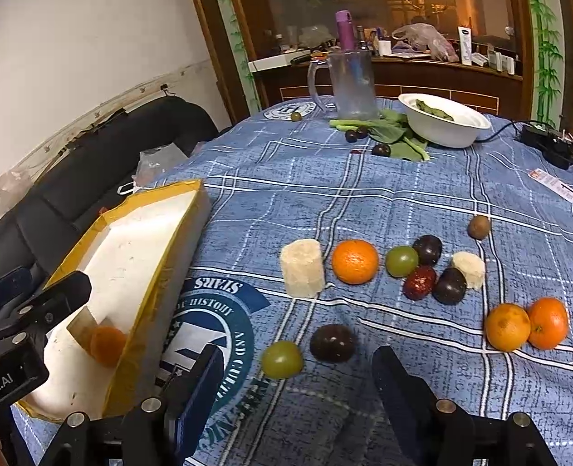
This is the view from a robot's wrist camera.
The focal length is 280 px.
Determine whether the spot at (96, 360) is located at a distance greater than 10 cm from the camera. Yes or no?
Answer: Yes
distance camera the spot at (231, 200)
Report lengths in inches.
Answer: 13.6 in, roughly.
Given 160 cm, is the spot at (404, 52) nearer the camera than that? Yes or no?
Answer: Yes
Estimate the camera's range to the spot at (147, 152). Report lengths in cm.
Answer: I'd say 86.1 cm.
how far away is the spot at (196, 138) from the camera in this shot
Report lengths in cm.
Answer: Close to 126.8 cm.
